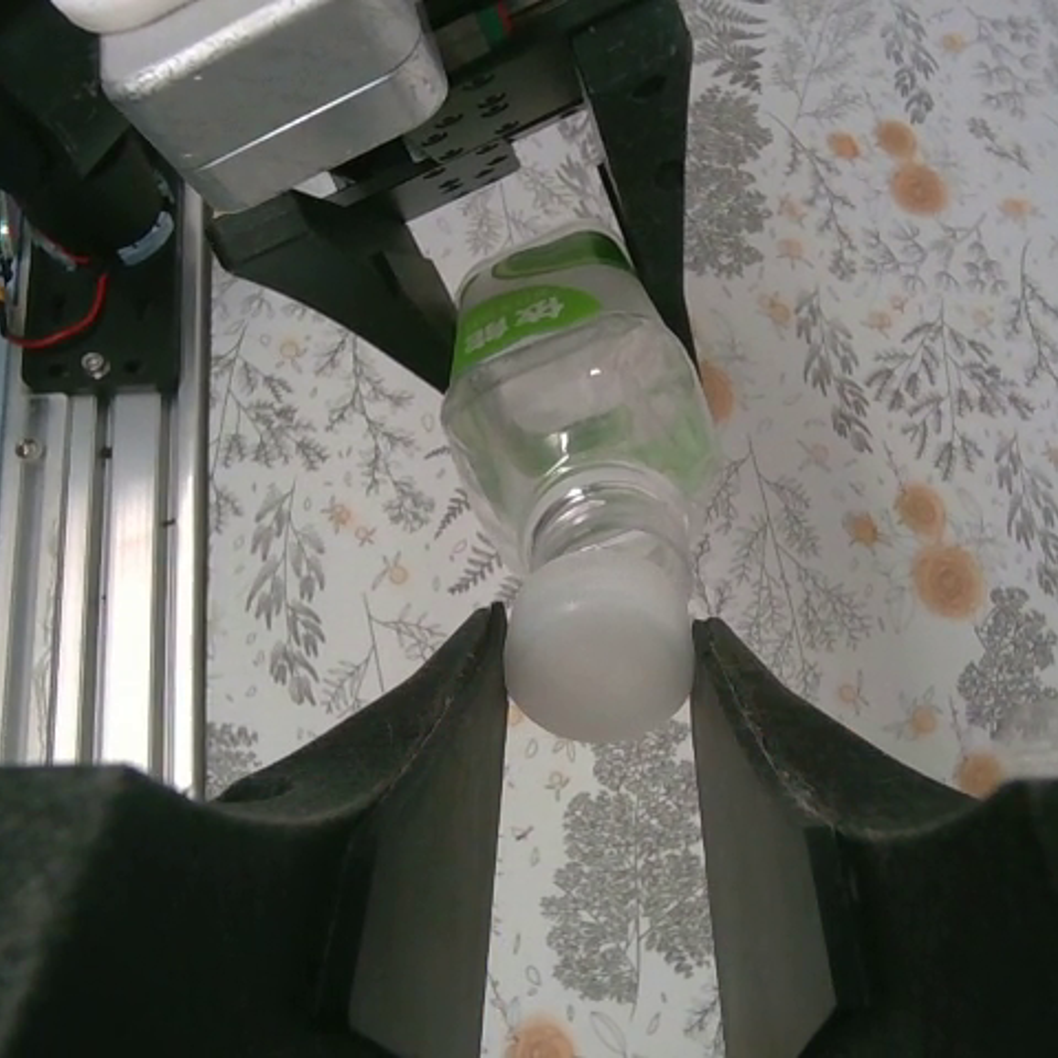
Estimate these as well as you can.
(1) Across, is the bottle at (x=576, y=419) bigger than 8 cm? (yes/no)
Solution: No
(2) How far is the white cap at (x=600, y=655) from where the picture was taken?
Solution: 14.1 cm
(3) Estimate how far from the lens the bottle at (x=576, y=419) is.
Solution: 18.3 cm
